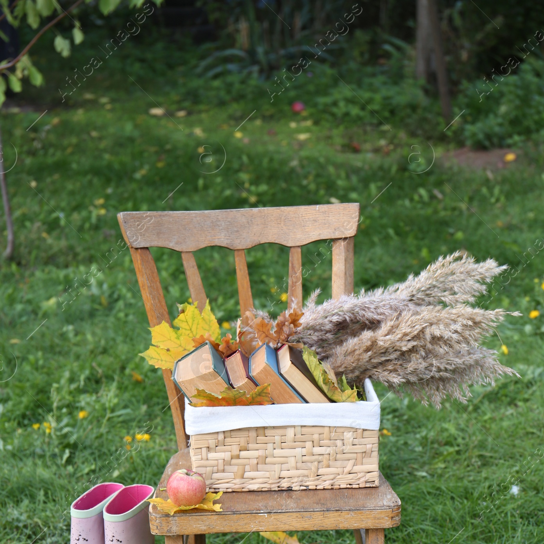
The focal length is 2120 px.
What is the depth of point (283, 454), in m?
3.42
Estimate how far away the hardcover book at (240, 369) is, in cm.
344.3
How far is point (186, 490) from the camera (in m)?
3.37
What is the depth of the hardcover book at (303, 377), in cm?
339.1
